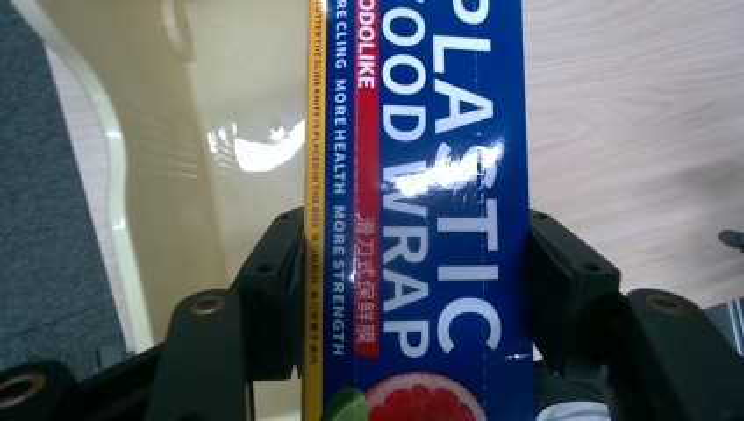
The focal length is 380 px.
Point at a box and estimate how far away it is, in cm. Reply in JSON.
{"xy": [420, 346], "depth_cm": 8.3}
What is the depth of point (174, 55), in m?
0.324
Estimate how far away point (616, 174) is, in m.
0.419
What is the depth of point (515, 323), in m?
0.085
